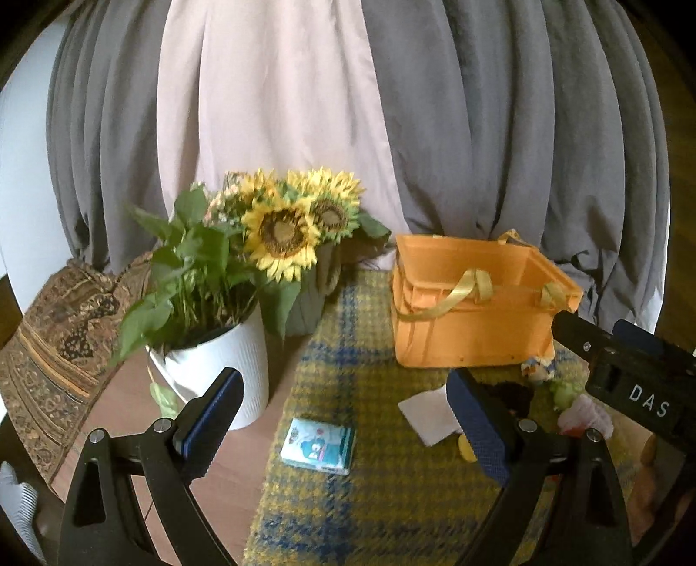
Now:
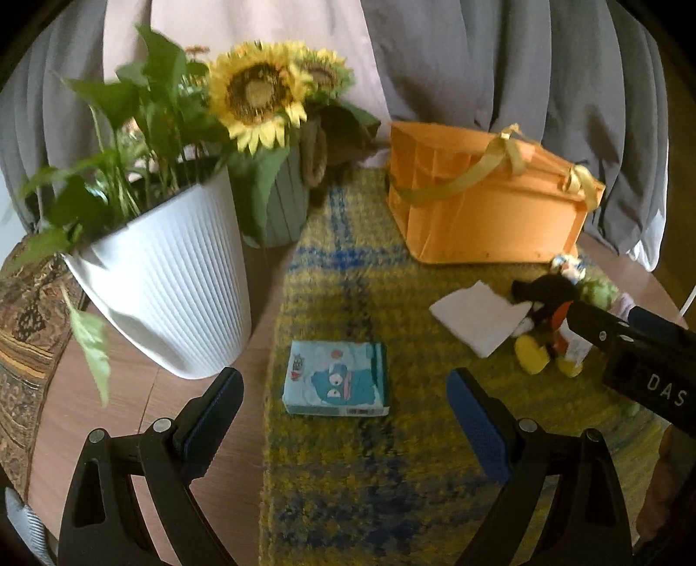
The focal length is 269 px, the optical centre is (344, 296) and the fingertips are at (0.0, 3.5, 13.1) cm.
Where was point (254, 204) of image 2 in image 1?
[277, 319]
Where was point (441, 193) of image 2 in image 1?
[419, 318]
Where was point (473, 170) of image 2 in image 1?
[444, 301]
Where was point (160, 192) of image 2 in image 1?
[212, 309]
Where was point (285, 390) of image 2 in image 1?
[283, 448]
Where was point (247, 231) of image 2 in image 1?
[271, 332]
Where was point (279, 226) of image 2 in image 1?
[298, 324]
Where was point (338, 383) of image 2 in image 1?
[317, 450]
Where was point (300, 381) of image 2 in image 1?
[293, 445]
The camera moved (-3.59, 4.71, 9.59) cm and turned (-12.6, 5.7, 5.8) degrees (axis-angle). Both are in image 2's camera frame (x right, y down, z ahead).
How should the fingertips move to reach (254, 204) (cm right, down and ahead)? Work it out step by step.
In image 1: (277, 319)
Lens distortion: too large to triangulate
Depth by eye ≈ 21.2 cm
Right of the camera ≈ -7.7 cm
Down from the camera ≈ -7.9 cm
Offset = (right, down, depth) − fingertips = (-7.7, -7.9, 21.2) − (0.0, 3.5, 13.1) = (-7.7, -11.4, 8.1) cm
Would the fingertips close on that exact spot? no
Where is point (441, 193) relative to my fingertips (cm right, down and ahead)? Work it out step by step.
In image 1: (419, 318)
Lens distortion: too large to triangulate
Depth by eye ≈ 23.7 cm
Right of the camera ≈ 9.5 cm
Down from the camera ≈ -10.0 cm
Offset = (right, down, depth) − fingertips = (9.5, -10.0, 23.7) − (0.0, 3.5, 13.1) = (9.5, -13.5, 10.6) cm
Would the fingertips close on that exact spot? no
